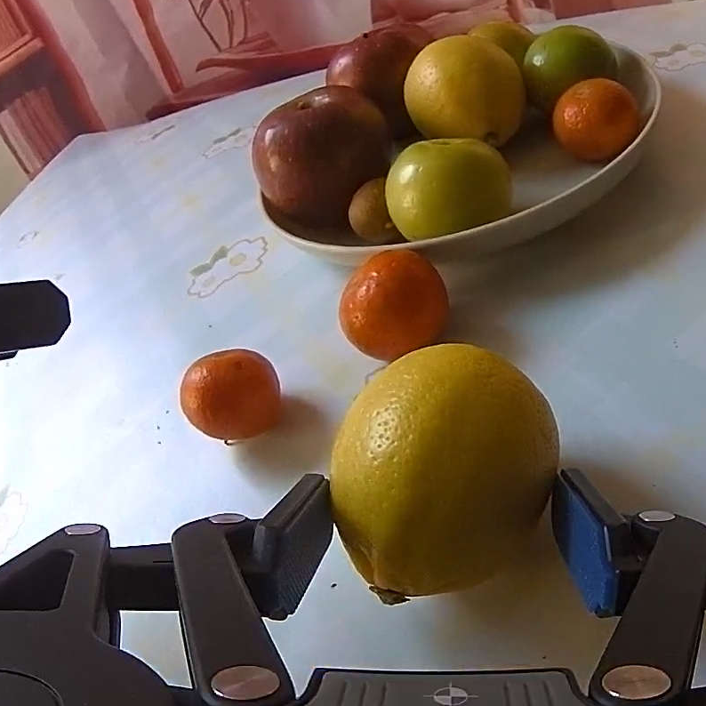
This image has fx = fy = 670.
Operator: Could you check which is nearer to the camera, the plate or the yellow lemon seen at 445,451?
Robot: yellow lemon
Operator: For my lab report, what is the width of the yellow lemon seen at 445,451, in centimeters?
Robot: 4.8
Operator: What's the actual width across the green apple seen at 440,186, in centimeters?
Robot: 4.8
